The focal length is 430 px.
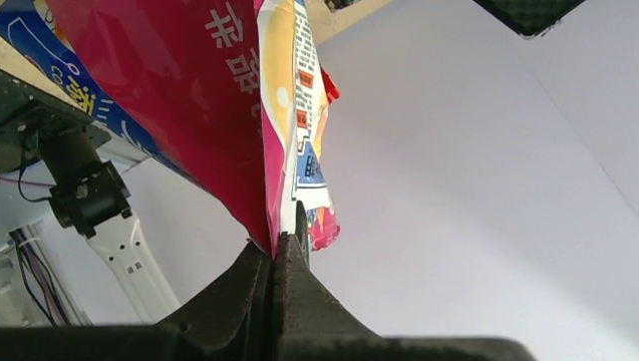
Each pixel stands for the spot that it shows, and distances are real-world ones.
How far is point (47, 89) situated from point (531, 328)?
2.984ft

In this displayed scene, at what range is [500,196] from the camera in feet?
2.898

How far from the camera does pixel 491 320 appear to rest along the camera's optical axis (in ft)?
2.827

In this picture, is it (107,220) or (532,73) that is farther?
(532,73)

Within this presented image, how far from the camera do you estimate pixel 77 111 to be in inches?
21.08

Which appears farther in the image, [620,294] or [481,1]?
[620,294]

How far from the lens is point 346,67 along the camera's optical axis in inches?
35.18

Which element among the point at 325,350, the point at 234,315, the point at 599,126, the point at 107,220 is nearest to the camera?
the point at 325,350

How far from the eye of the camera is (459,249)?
87.1cm

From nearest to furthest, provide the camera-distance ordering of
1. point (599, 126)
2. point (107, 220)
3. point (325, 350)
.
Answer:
point (325, 350) → point (107, 220) → point (599, 126)

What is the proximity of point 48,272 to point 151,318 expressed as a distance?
16.57 inches

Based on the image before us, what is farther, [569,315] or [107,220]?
[569,315]

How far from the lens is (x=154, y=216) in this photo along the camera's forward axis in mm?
861

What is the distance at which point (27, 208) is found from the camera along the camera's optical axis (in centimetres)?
73.3

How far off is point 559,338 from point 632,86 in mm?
485

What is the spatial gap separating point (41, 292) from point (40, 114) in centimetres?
47.0

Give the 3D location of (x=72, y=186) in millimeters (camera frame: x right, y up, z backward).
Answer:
(-309, -7, -521)

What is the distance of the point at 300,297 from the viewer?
0.086 meters

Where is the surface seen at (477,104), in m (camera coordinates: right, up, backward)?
(0.326, 0.157, -0.898)

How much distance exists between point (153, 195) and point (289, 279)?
837mm

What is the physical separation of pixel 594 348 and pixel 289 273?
3.227ft

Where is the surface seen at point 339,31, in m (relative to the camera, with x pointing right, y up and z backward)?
(0.040, 0.303, -0.868)

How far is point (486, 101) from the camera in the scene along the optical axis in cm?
89.9
